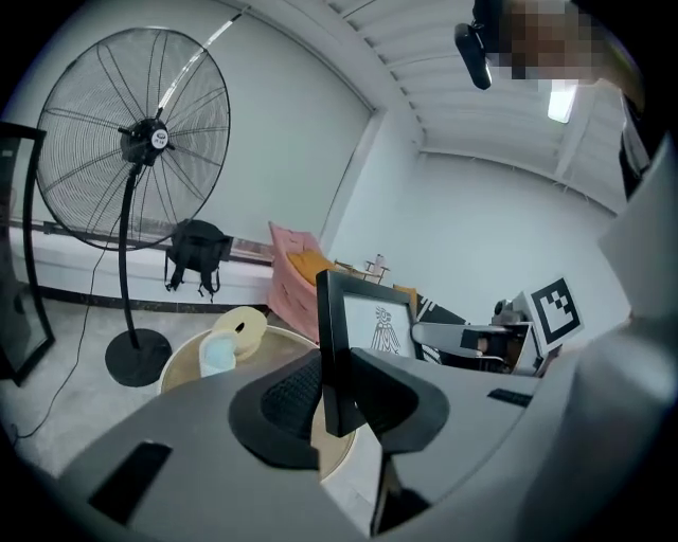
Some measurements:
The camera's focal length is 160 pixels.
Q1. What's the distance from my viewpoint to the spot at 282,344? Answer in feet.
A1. ~2.2 feet

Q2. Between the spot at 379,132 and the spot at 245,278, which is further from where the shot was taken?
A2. the spot at 379,132

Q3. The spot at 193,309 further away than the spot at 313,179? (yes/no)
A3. no

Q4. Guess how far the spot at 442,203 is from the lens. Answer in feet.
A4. ~6.1 feet

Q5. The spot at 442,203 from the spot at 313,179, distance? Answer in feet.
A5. ~5.7 feet

